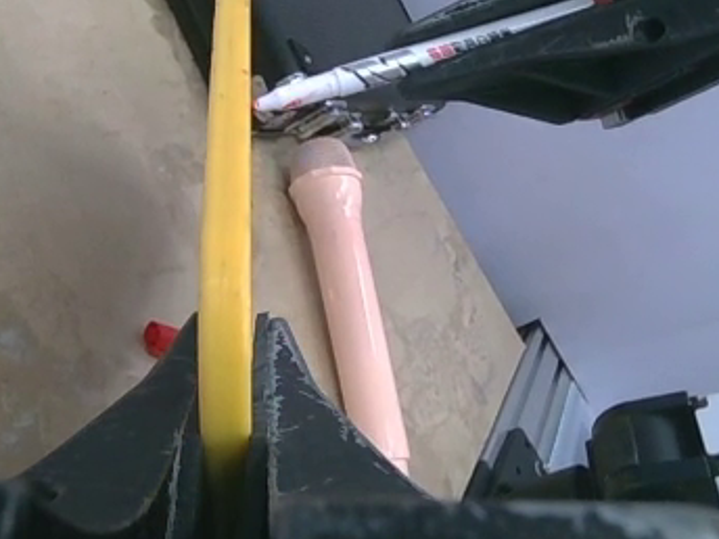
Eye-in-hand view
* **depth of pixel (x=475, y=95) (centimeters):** 30
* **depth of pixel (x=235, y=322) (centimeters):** 10
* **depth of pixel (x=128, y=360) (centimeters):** 37
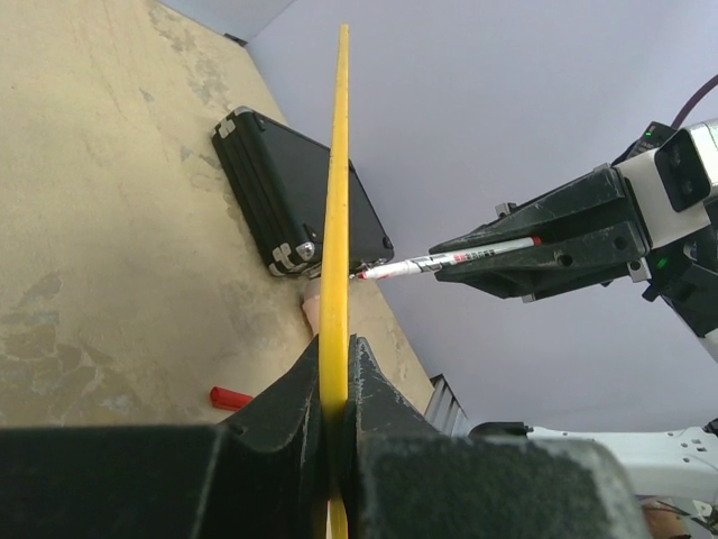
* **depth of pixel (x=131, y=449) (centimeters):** 4
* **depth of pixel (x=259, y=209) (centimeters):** 51
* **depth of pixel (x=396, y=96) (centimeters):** 76
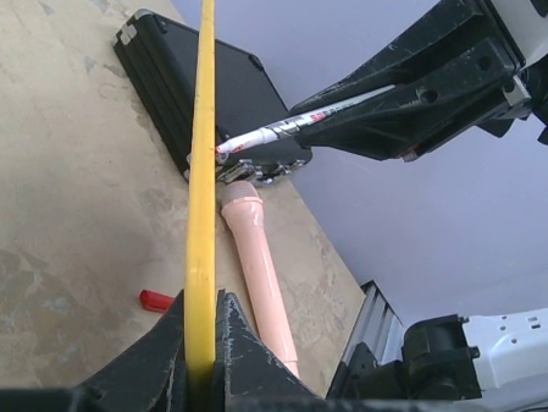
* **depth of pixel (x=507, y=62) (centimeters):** 27
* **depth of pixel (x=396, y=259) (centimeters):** 82
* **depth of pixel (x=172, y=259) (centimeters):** 44
